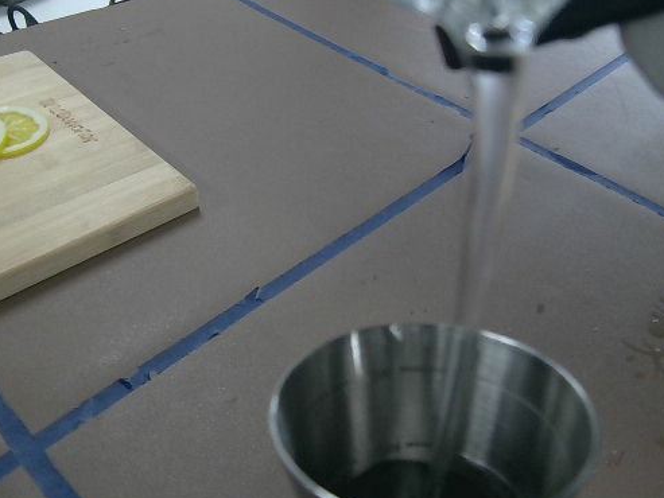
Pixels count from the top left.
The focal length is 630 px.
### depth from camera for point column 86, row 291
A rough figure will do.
35 cm

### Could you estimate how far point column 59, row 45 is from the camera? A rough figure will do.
56 cm

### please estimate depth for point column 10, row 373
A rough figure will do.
31 cm

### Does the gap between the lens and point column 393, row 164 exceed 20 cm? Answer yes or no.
yes

